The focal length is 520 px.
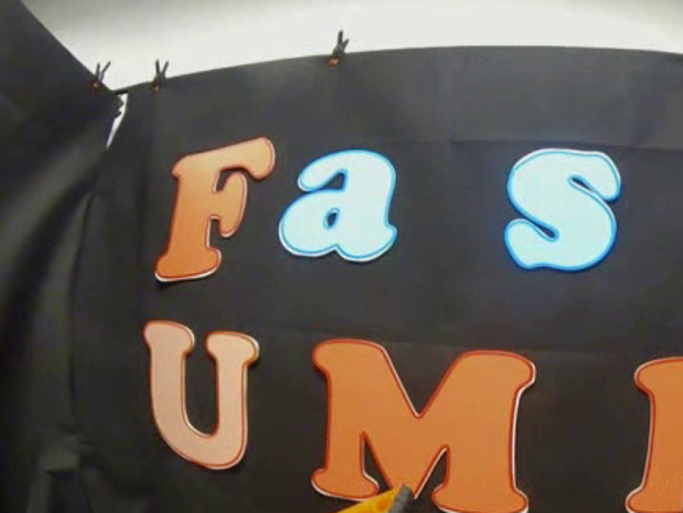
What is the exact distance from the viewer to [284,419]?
86.1 cm

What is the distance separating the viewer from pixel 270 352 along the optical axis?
2.977 feet

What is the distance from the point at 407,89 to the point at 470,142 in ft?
0.746

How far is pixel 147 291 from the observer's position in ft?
3.660

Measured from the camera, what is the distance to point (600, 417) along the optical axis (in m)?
0.646

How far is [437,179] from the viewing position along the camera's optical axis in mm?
896

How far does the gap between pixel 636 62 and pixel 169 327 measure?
1.156 meters

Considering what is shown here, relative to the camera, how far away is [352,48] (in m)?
1.275

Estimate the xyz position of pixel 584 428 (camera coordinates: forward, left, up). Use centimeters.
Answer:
(65.0, -33.5, -29.1)

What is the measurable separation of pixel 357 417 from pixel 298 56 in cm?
112.5

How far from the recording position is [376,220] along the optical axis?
2.988 ft

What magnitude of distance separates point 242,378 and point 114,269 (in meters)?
0.486

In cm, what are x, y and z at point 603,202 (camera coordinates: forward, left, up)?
(76.1, -42.0, 10.6)

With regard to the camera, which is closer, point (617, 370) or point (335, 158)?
point (617, 370)

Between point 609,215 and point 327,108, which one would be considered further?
point 327,108

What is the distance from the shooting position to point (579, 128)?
843 mm

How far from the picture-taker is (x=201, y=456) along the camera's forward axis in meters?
0.936

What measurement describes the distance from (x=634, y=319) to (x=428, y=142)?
521 millimetres

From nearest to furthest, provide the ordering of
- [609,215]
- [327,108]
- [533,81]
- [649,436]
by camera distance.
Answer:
[649,436] < [609,215] < [533,81] < [327,108]

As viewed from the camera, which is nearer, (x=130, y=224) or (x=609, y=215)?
(x=609, y=215)

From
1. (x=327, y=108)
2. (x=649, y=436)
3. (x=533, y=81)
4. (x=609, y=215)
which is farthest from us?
(x=327, y=108)

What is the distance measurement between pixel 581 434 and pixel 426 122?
698 mm

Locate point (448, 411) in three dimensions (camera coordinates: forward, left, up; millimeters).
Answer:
(737, -150, -266)
